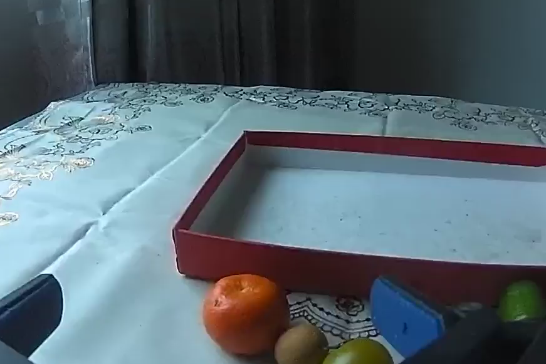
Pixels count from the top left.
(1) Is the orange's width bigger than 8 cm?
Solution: no
